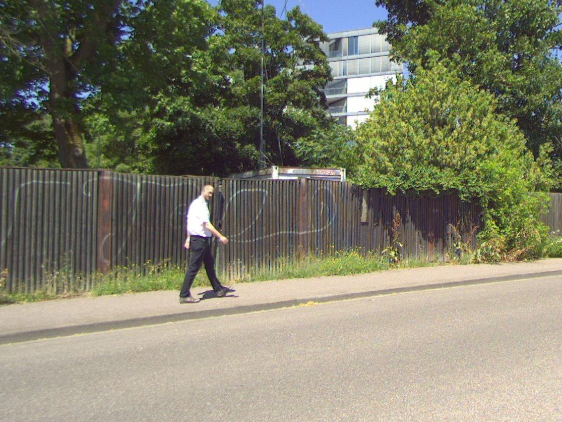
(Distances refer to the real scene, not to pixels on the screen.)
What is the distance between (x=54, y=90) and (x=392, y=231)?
1201cm

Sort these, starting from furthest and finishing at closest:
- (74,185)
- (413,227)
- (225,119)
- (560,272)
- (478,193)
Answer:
(225,119), (478,193), (413,227), (560,272), (74,185)

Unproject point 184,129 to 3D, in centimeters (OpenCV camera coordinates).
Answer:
(-524, -435, 2883)

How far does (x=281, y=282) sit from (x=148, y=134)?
824 inches

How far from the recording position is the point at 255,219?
1067 cm

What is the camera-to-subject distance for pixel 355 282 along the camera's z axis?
30.5ft

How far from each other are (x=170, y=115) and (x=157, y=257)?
20.6 metres

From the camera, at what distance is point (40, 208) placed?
894 cm

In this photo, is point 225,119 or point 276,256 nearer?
point 276,256

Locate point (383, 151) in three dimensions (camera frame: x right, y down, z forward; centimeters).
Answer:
(390, -217, 1838)

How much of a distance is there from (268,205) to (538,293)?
563 cm

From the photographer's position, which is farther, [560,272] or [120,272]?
[560,272]

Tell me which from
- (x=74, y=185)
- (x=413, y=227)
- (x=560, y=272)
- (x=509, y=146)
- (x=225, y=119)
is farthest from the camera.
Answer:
(x=225, y=119)

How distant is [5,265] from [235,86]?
861 inches

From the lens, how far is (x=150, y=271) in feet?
31.1

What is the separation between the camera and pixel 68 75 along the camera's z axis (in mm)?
17402

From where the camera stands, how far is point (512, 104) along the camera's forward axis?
20247mm

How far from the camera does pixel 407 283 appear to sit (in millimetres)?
9388

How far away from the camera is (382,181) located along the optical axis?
11777 mm

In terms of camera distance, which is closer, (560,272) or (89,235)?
(89,235)

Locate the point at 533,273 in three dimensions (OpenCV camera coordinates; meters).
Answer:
(5.86, 1.42, 10.81)

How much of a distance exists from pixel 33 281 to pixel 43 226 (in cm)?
88

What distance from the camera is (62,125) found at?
17.5 metres
